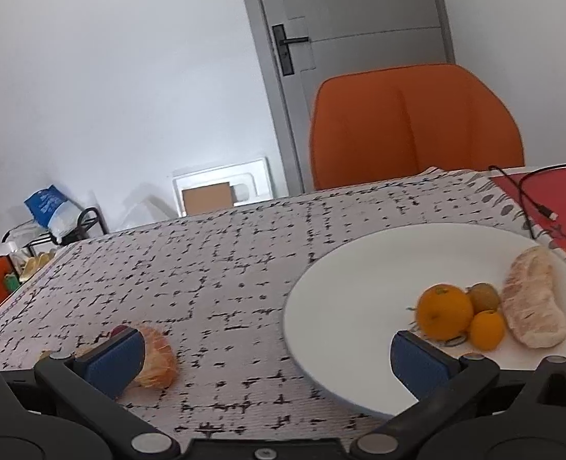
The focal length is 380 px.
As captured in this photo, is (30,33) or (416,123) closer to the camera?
(416,123)

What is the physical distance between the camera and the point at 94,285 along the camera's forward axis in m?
0.435

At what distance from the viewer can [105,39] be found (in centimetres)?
156.8

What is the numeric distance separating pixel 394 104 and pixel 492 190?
422 mm

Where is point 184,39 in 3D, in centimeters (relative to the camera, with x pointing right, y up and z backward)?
(-44.4, 87.7, -157.7)

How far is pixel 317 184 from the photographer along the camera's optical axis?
725mm

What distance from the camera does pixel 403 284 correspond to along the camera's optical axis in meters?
0.297

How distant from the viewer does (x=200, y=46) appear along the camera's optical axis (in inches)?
62.55

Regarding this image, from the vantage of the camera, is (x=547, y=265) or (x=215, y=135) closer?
(x=547, y=265)

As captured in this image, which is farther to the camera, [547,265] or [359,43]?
[359,43]

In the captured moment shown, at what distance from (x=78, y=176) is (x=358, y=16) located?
162.4 cm

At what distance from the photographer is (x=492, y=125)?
723 millimetres

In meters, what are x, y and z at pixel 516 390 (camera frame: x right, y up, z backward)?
(0.055, -0.037, -0.072)

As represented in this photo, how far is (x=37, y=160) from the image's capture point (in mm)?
1824

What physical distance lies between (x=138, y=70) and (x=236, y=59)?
47.7 cm

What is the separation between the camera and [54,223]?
1.730 m

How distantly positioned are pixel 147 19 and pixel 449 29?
1399 mm

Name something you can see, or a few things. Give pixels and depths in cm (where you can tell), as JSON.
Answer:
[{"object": "peeled segment", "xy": [533, 305], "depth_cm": 20.8}, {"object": "black cable", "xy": [540, 207]}, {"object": "kiwi", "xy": [484, 296], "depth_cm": 23.2}, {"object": "orange chair", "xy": [410, 127], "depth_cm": 79.7}]
